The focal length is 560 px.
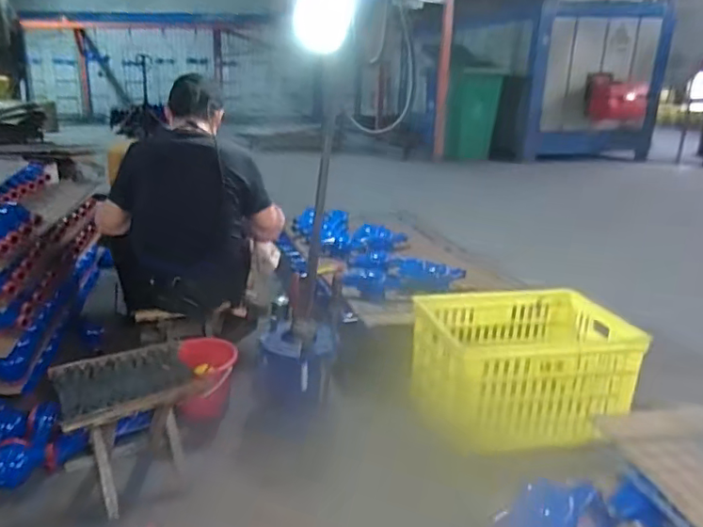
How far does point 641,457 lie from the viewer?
0.954 meters

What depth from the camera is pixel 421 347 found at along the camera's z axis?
1532mm

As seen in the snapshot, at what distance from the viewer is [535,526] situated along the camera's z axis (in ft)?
2.718

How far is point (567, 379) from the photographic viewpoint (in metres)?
1.377

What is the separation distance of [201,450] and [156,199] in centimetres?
69.5

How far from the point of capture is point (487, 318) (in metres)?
1.645

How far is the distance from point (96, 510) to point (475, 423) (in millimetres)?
868

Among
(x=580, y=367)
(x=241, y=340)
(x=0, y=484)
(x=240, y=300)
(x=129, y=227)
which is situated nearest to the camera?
(x=0, y=484)

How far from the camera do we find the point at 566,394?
1.390m

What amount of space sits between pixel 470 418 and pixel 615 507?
47.5 cm

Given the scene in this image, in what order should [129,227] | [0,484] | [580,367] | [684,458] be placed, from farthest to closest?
[129,227] > [580,367] > [0,484] > [684,458]

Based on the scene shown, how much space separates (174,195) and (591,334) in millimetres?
1208

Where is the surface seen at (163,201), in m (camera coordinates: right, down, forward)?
(-0.530, -0.174, 1.521)

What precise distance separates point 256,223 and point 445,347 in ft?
2.168

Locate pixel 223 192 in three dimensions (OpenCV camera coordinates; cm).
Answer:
(-35.7, -19.8, 151.9)

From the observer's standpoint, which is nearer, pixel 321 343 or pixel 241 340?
pixel 321 343

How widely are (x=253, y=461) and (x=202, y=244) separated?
1.972ft

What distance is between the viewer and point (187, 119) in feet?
5.153

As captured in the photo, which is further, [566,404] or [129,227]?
[129,227]

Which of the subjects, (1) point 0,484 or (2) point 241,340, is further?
(2) point 241,340

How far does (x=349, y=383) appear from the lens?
5.450ft

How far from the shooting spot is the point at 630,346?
1378 mm

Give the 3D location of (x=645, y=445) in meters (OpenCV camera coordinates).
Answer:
(0.493, 0.308, 0.992)
